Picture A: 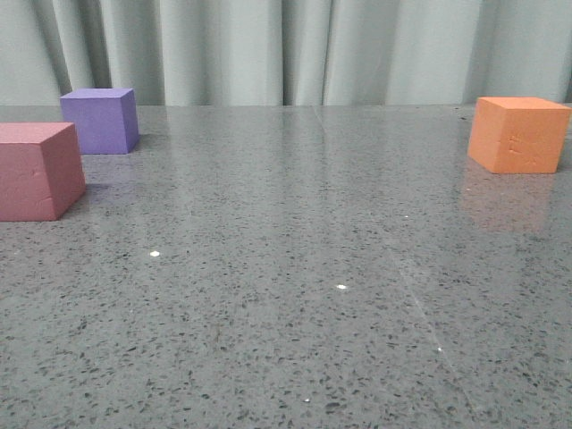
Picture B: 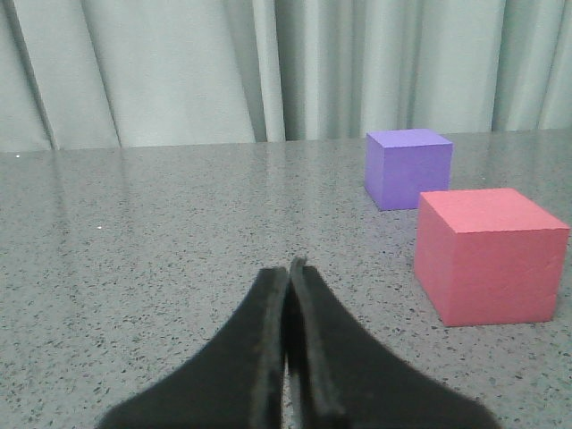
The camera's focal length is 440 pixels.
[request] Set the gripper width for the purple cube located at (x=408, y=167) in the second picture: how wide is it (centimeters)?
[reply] 8.2
